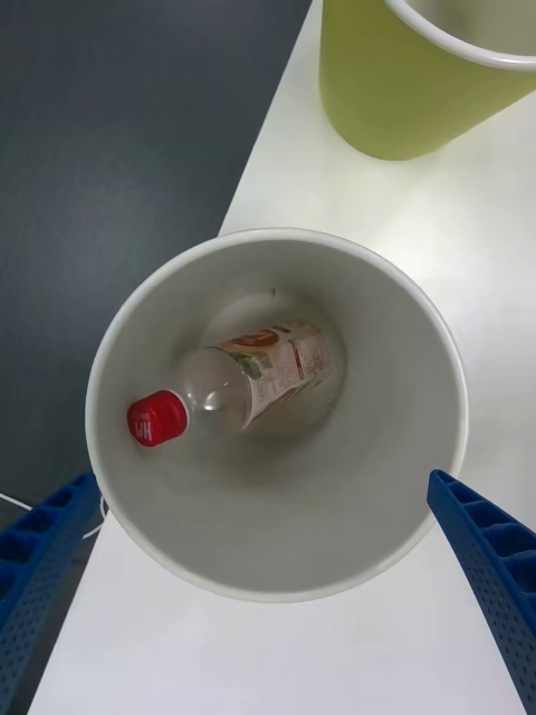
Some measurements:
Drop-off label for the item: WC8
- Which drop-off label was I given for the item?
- WC8
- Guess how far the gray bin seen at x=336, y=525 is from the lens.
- 29.9 centimetres.
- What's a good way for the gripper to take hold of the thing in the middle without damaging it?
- Grip it gently around its body, because the thin clear plastic could crumple if squeezed hard.
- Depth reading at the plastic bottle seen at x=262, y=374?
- 32.7 centimetres.
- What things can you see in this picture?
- There is a pale gray bin holding a plastic bottle with a red cap, part of a yellow-green bin, a white surface, a dark area beside it, a thin white cord and two blue gripper fingers.
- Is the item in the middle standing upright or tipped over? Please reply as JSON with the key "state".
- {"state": "tipped over"}
